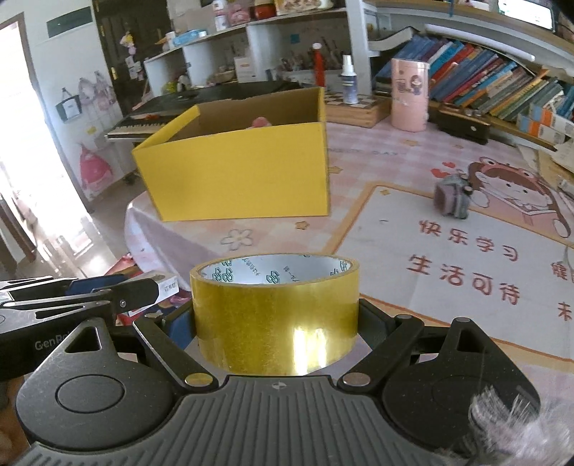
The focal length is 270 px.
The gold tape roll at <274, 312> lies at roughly nine centimetres from the camera.
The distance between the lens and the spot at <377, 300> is twenty-two centimetres.
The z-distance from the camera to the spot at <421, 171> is thirty-seven centimetres.
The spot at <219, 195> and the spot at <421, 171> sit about thirty-one centimetres from each other.
